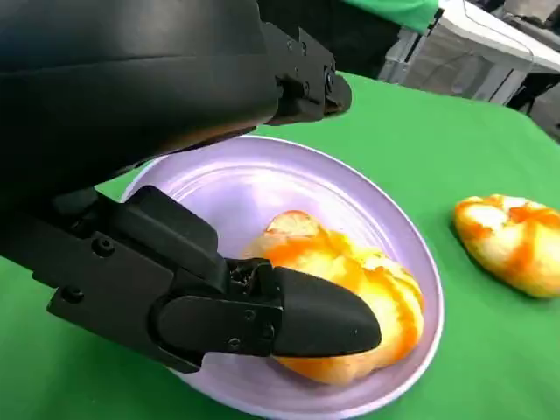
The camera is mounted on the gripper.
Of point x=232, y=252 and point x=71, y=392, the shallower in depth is point x=71, y=392.
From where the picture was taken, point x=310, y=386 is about 160 millimetres away.
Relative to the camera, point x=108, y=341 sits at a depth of 158 millimetres.
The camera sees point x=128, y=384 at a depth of 148 millimetres.
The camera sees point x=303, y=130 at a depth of 362 millimetres.
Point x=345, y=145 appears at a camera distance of 366 millimetres.
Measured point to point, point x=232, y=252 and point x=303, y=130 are 194 millimetres apart.
